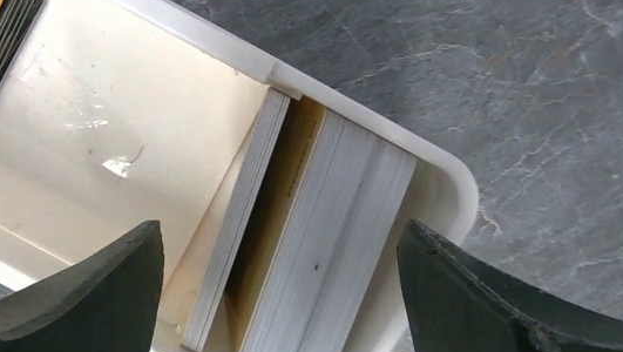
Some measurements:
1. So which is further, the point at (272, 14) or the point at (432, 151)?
The point at (272, 14).
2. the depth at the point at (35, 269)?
5.9 in.
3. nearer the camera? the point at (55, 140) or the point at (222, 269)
The point at (222, 269).
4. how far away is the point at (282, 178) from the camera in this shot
6.4 in.
